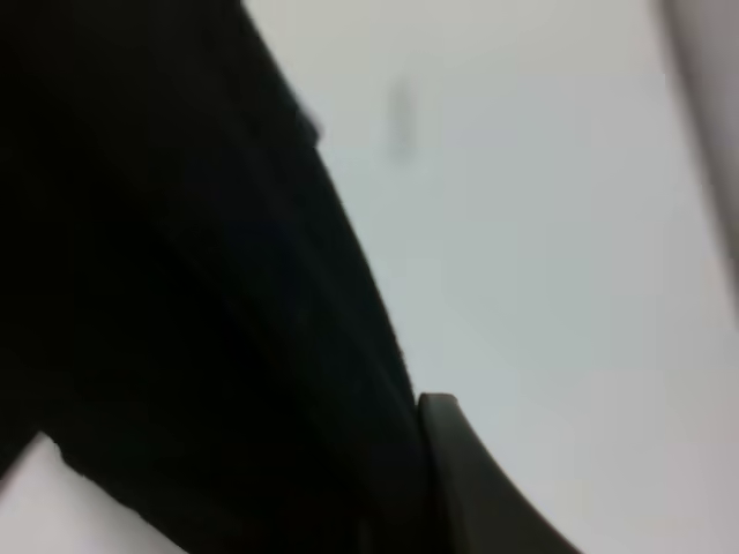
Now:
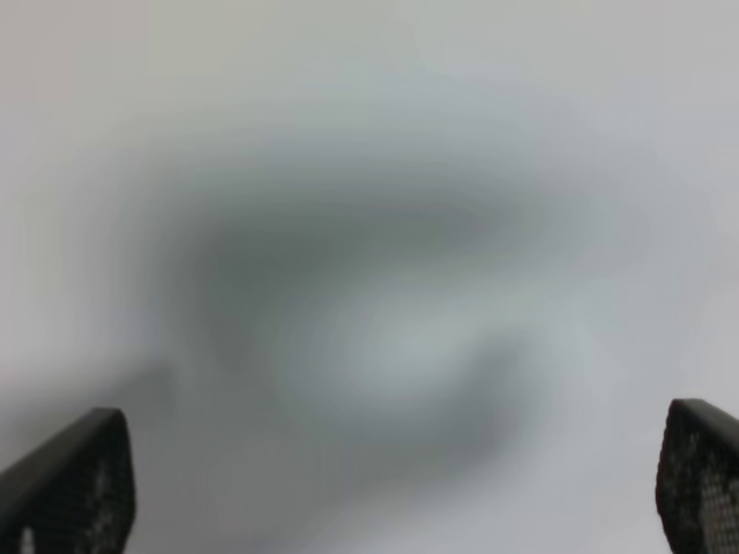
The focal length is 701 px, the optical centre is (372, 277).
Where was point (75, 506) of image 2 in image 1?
on the gripper
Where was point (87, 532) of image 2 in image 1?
on the gripper
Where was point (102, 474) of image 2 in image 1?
on the gripper
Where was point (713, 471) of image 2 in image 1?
on the gripper
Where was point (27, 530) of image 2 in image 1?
on the gripper
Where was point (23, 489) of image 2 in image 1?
on the gripper
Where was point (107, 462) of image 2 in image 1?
on the gripper
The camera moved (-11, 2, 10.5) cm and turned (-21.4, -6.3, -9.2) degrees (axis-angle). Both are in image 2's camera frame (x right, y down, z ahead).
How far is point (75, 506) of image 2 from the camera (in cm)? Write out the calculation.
Same point in image 1: it moves with the camera, so can't triangulate
Depth by eye ≈ 9.5 cm
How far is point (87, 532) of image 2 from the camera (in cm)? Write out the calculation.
Same point in image 1: it moves with the camera, so can't triangulate
Depth by eye ≈ 9.9 cm
